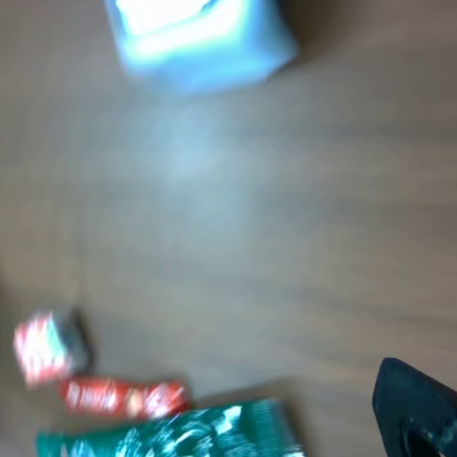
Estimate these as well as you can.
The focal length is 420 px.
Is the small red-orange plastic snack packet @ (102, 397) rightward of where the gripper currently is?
no
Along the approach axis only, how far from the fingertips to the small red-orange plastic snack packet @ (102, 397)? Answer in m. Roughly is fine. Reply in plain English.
Something like 0.22 m.
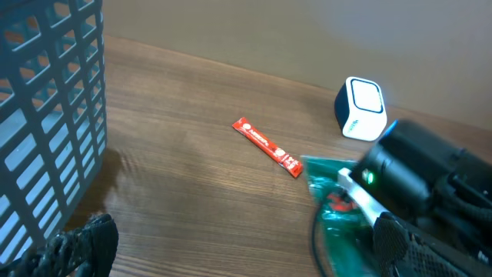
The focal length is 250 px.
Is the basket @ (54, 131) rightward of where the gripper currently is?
no
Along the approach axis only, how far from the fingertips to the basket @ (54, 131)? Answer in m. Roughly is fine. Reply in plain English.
Something like 0.11 m.
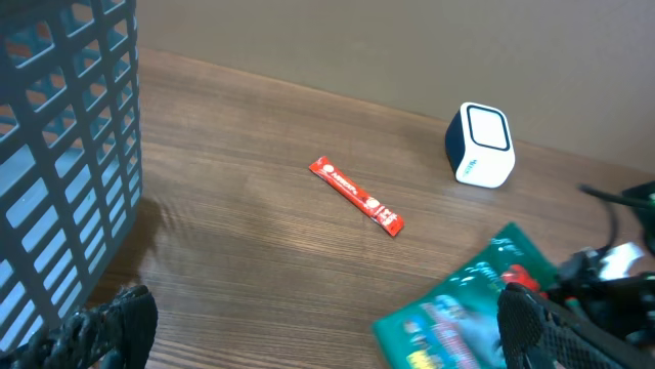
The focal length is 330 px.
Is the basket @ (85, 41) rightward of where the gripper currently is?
no
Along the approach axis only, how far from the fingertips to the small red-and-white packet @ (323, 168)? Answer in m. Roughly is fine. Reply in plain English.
Something like 0.37 m.
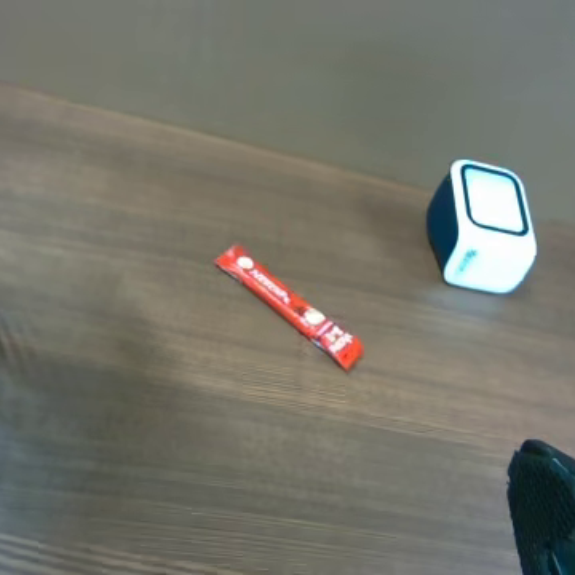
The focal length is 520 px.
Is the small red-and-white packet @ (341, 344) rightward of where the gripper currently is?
yes
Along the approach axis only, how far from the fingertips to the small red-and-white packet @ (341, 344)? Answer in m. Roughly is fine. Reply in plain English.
Something like 0.30 m.
